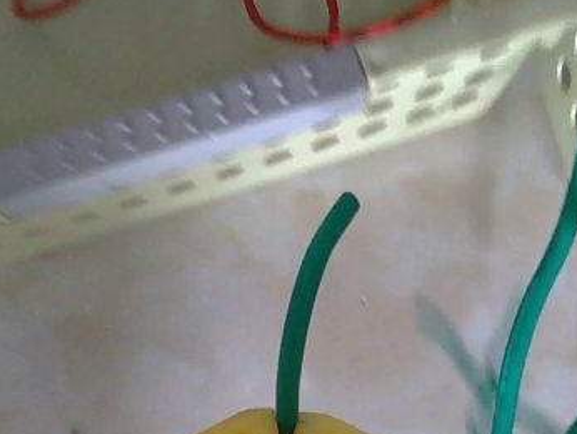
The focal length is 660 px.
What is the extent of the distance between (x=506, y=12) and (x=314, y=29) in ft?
0.33

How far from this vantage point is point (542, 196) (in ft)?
0.69

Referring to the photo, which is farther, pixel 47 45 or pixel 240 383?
pixel 47 45

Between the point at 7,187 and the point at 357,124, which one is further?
the point at 357,124

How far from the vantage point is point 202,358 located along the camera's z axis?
198mm

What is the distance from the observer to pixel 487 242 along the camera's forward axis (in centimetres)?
20.6

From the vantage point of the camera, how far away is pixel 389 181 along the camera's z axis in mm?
213

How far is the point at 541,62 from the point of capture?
210 millimetres

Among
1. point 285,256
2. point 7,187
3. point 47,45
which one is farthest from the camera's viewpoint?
point 47,45

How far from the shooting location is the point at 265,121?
0.427 ft

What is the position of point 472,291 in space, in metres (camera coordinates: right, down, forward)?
(0.056, 0.023, 0.202)

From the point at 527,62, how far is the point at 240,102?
13.3 cm

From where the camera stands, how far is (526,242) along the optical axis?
0.675 ft

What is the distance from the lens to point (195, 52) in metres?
0.23

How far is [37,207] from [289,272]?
90 mm

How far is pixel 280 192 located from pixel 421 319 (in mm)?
59

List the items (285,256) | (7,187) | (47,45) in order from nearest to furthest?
1. (7,187)
2. (285,256)
3. (47,45)

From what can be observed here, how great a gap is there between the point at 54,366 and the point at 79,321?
0.01 meters

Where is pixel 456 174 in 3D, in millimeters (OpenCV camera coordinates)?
(54, -14, 213)

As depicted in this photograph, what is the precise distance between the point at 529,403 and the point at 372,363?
0.05 m

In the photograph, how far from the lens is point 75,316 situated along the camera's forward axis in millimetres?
203

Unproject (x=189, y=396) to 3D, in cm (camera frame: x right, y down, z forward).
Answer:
(-2.9, 5.3, 19.5)

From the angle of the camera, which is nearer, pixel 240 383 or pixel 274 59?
pixel 240 383
